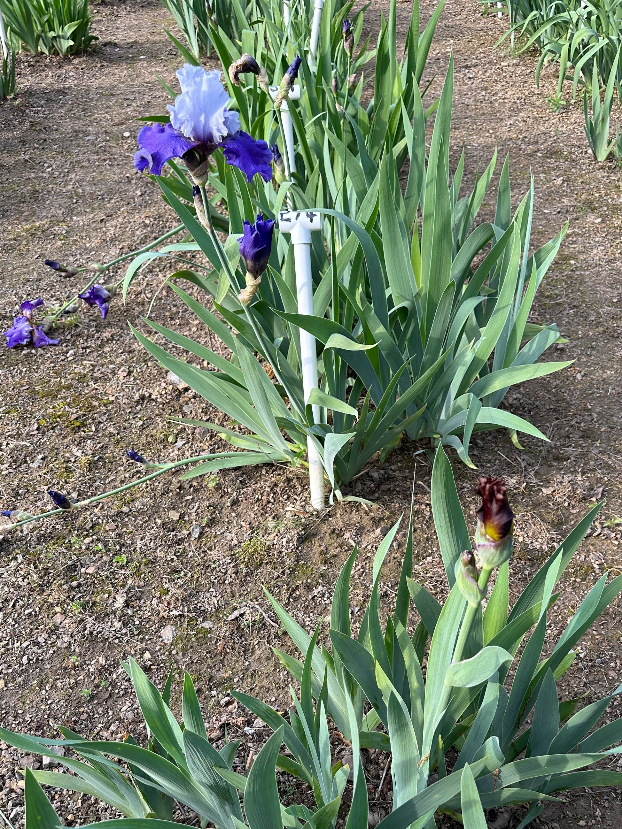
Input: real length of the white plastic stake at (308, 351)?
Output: 0.5 m
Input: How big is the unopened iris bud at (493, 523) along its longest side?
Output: 0.1 m
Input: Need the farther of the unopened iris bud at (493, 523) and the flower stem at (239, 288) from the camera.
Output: The flower stem
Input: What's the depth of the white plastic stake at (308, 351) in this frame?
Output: 1.7 m
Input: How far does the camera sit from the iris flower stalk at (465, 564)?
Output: 1.0 m
